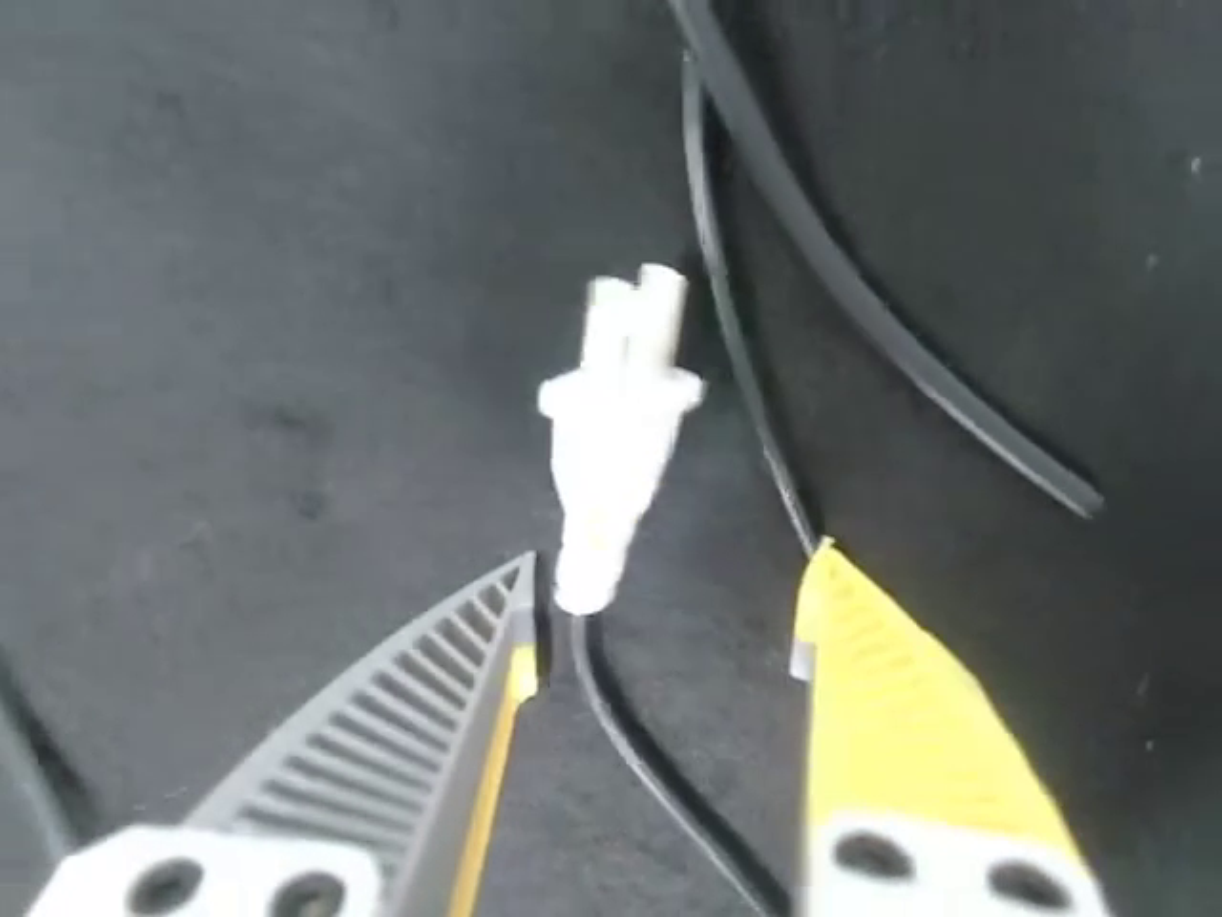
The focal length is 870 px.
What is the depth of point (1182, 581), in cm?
13.6
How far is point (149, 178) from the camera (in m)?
0.135
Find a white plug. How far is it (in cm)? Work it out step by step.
Location: (617, 409)
Edge pixels: (539, 405), (667, 461)
Apparent span = sqrt((667 - 539)**2 + (461 - 405)**2) = 140 px
Physical span ~ 2.1 cm
Depth = focal length * physical span / apparent span = 870 * 2.1 / 140 = 13.1 cm
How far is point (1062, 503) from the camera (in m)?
0.134
